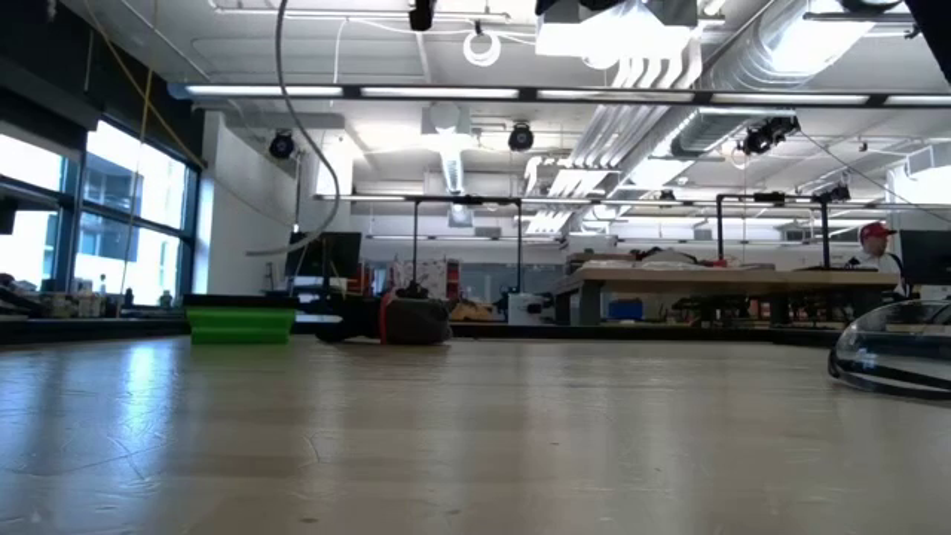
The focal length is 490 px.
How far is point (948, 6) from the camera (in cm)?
38.4
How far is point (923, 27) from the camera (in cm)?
40.9
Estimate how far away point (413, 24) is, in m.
0.503
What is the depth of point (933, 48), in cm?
40.7
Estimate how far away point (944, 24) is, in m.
0.392
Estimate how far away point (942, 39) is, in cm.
39.8
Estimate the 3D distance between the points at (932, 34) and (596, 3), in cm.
27.8
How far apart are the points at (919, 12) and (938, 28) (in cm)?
2.2
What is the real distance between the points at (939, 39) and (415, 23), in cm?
46.1
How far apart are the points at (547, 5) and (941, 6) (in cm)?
31.4
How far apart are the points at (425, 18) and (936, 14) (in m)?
0.441
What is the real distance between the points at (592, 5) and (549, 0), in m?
0.044
